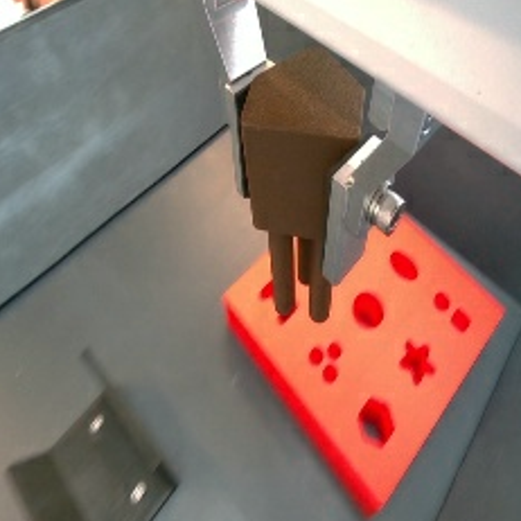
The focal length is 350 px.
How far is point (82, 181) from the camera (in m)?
0.483
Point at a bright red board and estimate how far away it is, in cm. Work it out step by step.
Pixel: (404, 330)
Edge pixels: (289, 405), (471, 275)
Size in the image = √((471 − 289)² + (405 − 275)²) = 224 px
True size ≈ 24.6 cm
Depth = focal length × true size ÷ size in the image = 350 × 24.6 ÷ 224 = 38.4 cm
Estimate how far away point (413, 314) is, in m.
0.396
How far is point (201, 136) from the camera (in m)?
0.573
